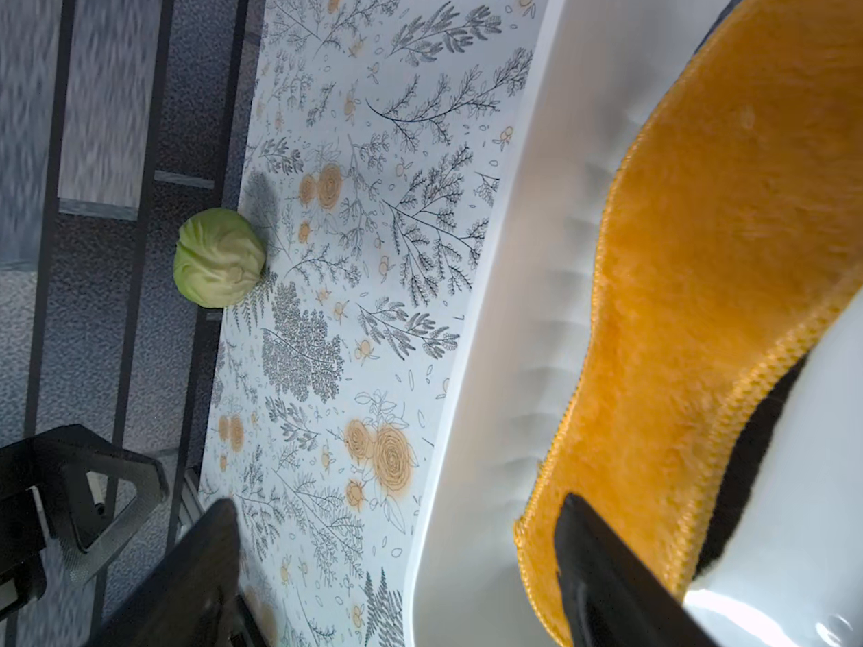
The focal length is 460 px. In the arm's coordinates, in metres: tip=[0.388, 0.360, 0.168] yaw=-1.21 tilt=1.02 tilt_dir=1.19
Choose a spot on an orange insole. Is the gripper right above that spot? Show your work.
Orange insole: pixel (777, 164)
Spot straight below the gripper: (628, 447)
Gap right in the image ≈ 0.048 m
Gap up in the image ≈ 0.085 m
Image right, in the arm's axes = (cos(yaw), sin(yaw)) = (cos(-1.21), sin(-1.21)) = (0.353, -0.936)
Image up, in the arm's axes = (-sin(yaw), cos(yaw)) = (0.936, 0.353)
Move = gap right × image right + gap up × image up = 0.048 × (0.353, -0.936) + 0.085 × (0.936, 0.353) = (0.097, -0.015) m
Target = tip + move = (0.388, 0.360) + (0.097, -0.015) = (0.485, 0.345) m
Length of the move = √(0.097² + (-0.015)²) = 0.098 m
Lined up (within 0.02 m)? 0.098 ≥ 0.02, so no
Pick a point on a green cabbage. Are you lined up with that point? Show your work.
Green cabbage: pixel (219, 247)
Spot straight below the gripper: (628, 447)
Gap right in the image ≈ -0.375 m
Gap up in the image ≈ 0.113 m
Image right, in the arm's axes = (cos(yaw), sin(yaw)) = (cos(-1.21), sin(-1.21)) = (0.353, -0.936)
Image up, in the arm's axes = (-sin(yaw), cos(yaw)) = (0.936, 0.353)
Move = gap right × image right + gap up × image up = -0.375 × (0.353, -0.936) + 0.113 × (0.936, 0.353) = (-0.027, 0.391) m
Target = tip + move = (0.388, 0.360) + (-0.027, 0.391) = (0.361, 0.751) m
Length of the move = √((-0.027)² + 0.391²) = 0.392 m
Lined up (within 0.02 m)? 0.392 ≥ 0.02, so no
